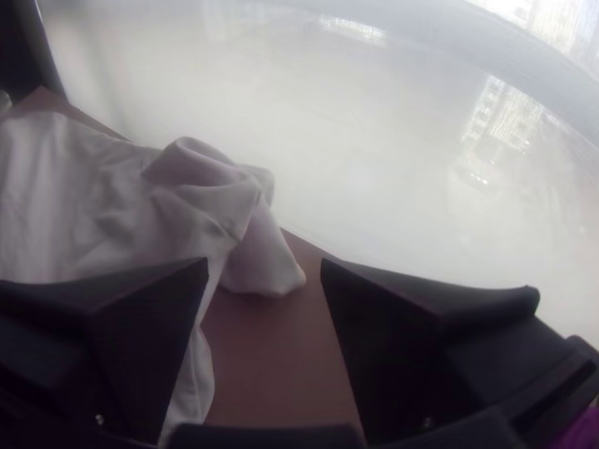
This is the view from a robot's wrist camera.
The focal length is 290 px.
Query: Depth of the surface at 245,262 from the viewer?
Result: By my estimate, the surface at 245,262 is 200 mm from the camera.
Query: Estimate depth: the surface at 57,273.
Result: The depth of the surface at 57,273 is 207 mm.
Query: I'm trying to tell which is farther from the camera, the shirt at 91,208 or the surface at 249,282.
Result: Of the pair the shirt at 91,208 and the surface at 249,282, the one farther out is the shirt at 91,208.
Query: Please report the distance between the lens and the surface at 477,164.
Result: Seen from the camera, the surface at 477,164 lies at a depth of 257 mm.
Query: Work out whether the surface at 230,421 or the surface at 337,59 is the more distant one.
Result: Between the surface at 230,421 and the surface at 337,59, the one lying at greater depth is the surface at 337,59.
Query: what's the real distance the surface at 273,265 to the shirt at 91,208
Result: The segment joining the surface at 273,265 and the shirt at 91,208 has a length of 214 mm.
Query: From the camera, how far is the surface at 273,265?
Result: Measured from the camera, the surface at 273,265 is 205 mm away.
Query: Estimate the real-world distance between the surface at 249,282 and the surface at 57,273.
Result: The distance separating the surface at 249,282 and the surface at 57,273 is roughly 201 mm.
